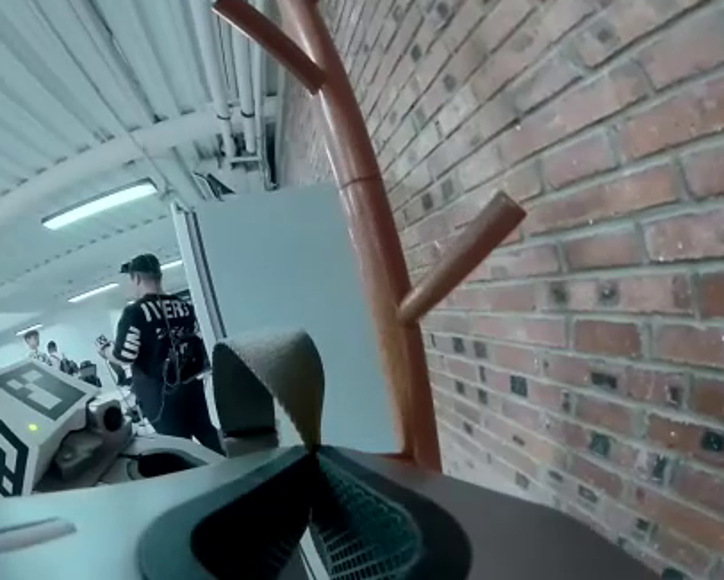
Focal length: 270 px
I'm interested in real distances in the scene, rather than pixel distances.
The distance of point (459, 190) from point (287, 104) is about 1564 mm.
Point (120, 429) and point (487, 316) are 597 mm apart.
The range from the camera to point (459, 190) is 530 mm.
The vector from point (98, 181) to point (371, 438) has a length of 3284 mm.
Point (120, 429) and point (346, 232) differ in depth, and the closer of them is point (120, 429).
